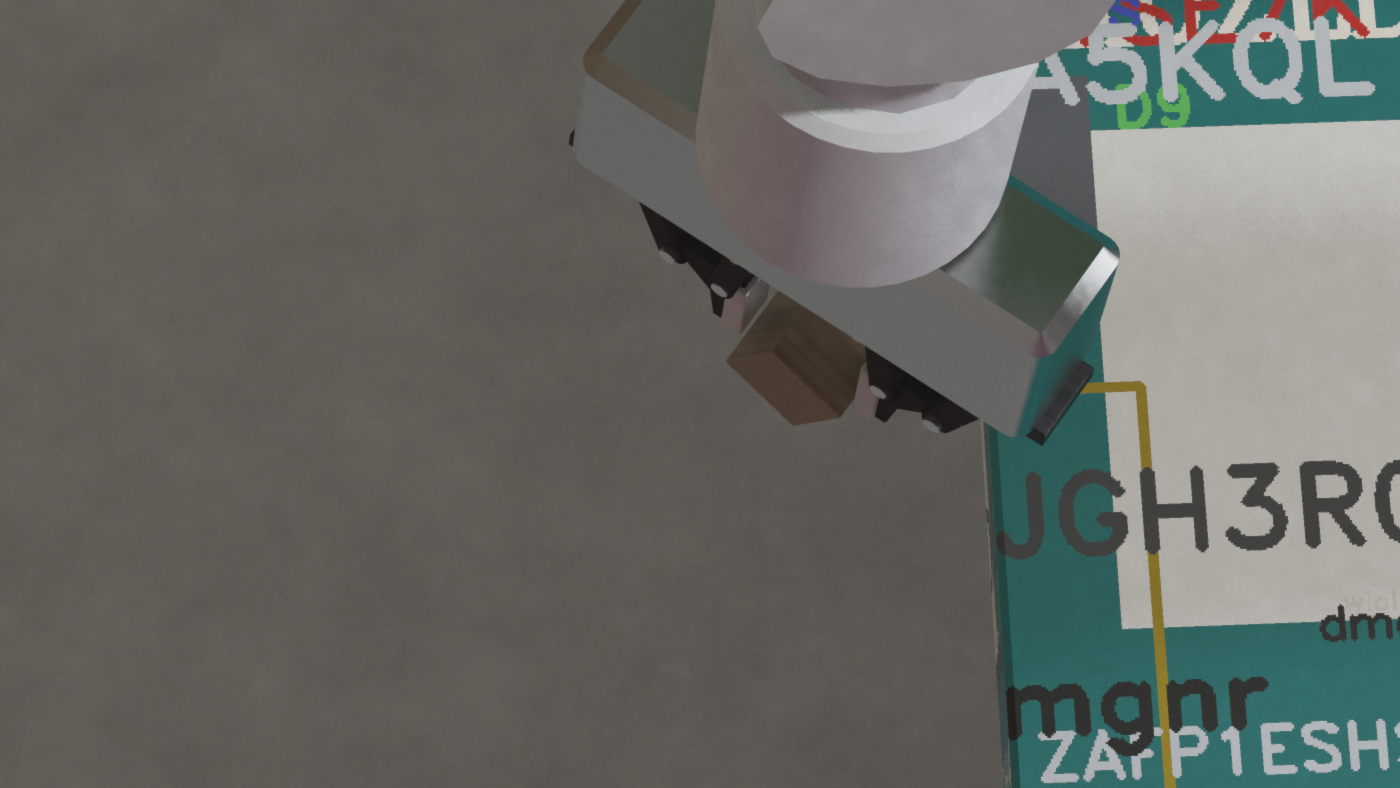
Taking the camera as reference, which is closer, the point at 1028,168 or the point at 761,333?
the point at 761,333

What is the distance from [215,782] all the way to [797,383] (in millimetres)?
979

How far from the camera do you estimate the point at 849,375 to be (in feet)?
4.85

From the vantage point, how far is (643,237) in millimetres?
2501

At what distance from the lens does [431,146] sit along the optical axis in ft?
8.25

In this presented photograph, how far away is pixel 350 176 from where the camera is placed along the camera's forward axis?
250.8cm

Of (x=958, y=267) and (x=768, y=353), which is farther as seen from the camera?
(x=768, y=353)

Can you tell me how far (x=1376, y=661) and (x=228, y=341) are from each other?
1.00 meters

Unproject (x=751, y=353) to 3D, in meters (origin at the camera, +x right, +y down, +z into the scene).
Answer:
(0.012, -0.010, 1.478)

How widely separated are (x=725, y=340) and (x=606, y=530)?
3.69 inches

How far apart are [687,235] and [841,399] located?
5.4cm

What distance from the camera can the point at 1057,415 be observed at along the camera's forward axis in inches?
55.89

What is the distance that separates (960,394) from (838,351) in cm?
7.3

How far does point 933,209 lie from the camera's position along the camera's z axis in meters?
1.34

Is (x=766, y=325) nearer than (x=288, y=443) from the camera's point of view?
Yes

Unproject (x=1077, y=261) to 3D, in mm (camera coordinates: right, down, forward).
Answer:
(84, -29, 1376)

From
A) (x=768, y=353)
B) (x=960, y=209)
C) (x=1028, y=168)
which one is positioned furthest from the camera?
(x=1028, y=168)

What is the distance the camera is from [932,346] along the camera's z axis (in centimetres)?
139.7

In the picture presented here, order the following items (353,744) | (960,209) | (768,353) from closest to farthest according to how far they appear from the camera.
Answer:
1. (960,209)
2. (768,353)
3. (353,744)

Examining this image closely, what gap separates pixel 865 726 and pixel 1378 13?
85.2 centimetres

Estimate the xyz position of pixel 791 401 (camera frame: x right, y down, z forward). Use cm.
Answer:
(2.2, 0.2, 148.4)

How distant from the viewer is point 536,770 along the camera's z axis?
2421mm

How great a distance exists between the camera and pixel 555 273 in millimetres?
2494
